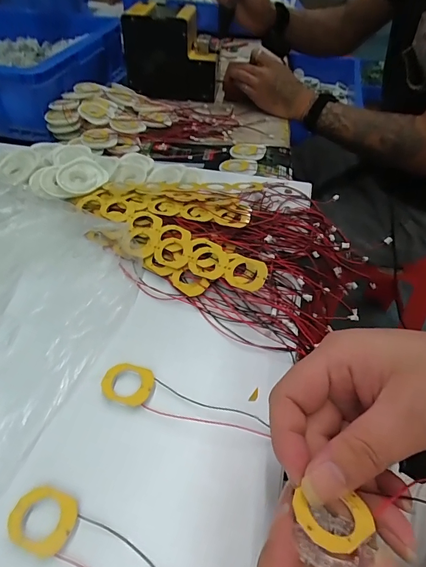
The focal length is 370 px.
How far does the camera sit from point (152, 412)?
0.267 m

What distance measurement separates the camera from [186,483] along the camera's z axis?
240mm

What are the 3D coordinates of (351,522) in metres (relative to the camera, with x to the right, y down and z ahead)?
(0.065, 0.113, 0.173)

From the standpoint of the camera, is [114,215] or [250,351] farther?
[114,215]

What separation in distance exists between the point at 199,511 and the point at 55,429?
115 mm

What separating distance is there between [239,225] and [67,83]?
0.528m

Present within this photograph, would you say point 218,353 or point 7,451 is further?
point 218,353

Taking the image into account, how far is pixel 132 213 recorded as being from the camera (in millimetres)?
409

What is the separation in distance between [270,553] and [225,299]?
216mm

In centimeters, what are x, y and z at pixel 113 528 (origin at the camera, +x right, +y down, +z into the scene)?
(-5.9, 14.6, 21.9)

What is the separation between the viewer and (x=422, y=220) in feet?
2.413

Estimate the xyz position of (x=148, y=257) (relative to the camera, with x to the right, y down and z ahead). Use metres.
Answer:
(-0.066, -0.027, 0.375)

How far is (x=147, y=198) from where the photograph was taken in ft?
1.415

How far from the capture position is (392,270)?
0.857 meters

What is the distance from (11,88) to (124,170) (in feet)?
0.944

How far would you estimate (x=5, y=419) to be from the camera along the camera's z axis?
266 millimetres

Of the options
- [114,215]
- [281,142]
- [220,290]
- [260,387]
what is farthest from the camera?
[281,142]

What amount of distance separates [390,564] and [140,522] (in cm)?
14.0

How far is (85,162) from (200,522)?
40.8 centimetres

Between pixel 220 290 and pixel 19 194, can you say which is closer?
pixel 220 290

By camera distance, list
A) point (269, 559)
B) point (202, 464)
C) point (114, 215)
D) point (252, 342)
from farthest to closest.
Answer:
point (114, 215) → point (252, 342) → point (202, 464) → point (269, 559)

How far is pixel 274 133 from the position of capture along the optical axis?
26.05 inches

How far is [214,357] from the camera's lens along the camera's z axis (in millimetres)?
306
